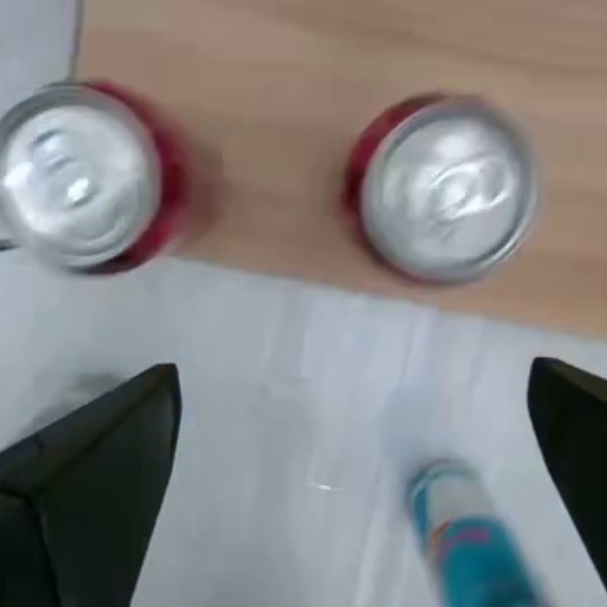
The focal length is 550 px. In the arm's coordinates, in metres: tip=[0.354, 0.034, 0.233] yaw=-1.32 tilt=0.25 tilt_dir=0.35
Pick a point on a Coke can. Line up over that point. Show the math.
Coke can: pixel (88, 157)
Where the gripper would land: (326, 289)
Offset right in the picture ≈ -0.078 m
Offset up in the picture ≈ 0.057 m
Picture right, in the arm's axes = (cos(yaw), sin(yaw)) = (cos(-1.32), sin(-1.32)) = (0.248, -0.969)
Picture up, in the arm's axes = (-sin(yaw), cos(yaw)) = (0.969, 0.248)
Move = offset right · picture right + offset up · picture up = -0.078 · (0.248, -0.969) + 0.057 · (0.969, 0.248) = (0.036, 0.090) m
Target = tip + move = (0.354, 0.034) + (0.036, 0.090) = (0.390, 0.124) m
Distance to move = √(0.036² + 0.090²) = 0.097 m
Lined up before moving (within 0.02 m)? 0.097 ≥ 0.02, so no
